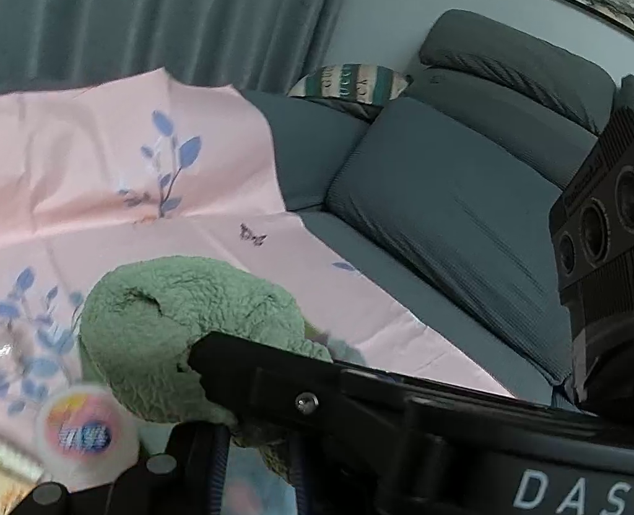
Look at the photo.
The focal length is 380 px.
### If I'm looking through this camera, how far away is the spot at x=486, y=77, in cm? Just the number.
84.9

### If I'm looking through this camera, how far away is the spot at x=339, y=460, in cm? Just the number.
7.2

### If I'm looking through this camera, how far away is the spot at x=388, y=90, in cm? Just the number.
100.8

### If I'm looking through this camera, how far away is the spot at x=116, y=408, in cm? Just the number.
18.2

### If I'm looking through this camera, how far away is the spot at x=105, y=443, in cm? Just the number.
16.2

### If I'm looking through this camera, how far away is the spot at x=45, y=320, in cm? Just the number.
32.7

